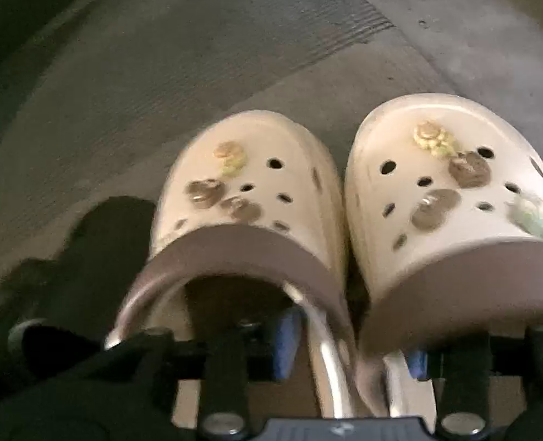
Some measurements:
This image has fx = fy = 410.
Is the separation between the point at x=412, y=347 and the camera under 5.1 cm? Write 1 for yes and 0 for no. 0
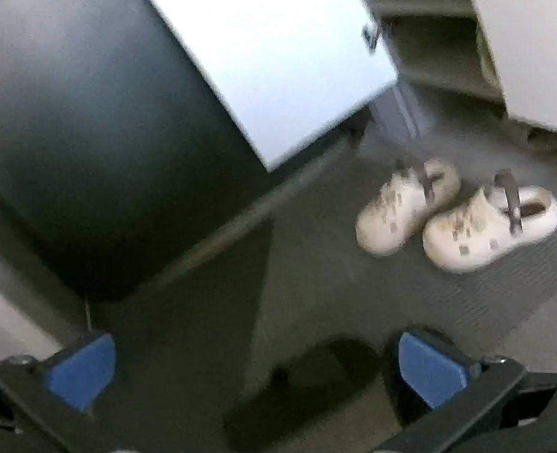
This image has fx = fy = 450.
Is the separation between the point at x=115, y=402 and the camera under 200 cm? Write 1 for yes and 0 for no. 1
